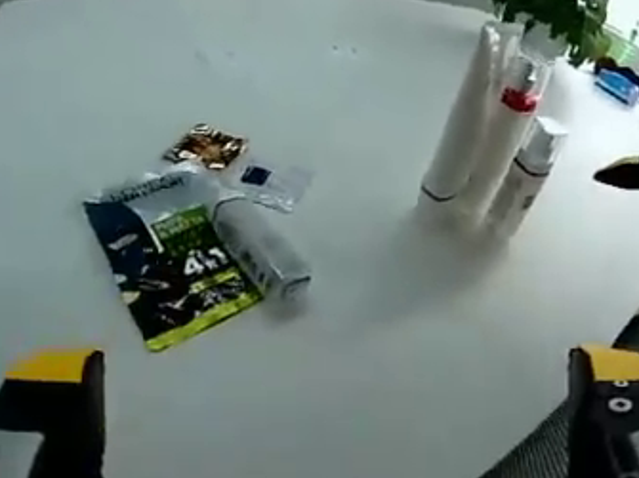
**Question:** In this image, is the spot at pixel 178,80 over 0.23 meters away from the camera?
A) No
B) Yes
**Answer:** B)

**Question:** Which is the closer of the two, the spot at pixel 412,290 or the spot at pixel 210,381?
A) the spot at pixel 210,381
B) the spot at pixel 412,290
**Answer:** A)

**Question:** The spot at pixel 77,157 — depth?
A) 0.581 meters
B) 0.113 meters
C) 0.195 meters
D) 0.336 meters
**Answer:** D)

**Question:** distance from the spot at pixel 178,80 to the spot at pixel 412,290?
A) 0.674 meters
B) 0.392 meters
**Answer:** B)

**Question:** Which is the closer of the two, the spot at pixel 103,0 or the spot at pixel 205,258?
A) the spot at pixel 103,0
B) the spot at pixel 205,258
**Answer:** B)

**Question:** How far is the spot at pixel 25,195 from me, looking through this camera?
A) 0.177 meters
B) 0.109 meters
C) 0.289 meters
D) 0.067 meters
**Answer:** C)

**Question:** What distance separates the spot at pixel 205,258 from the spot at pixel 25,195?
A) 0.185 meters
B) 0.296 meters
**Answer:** A)

